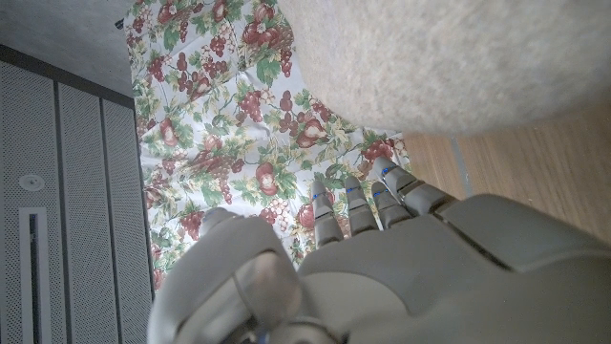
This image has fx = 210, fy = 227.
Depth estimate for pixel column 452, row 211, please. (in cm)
6.5cm
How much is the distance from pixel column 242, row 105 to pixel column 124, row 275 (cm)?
124.1cm
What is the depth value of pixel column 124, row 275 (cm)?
122.1cm
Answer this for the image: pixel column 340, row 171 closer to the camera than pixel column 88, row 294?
yes
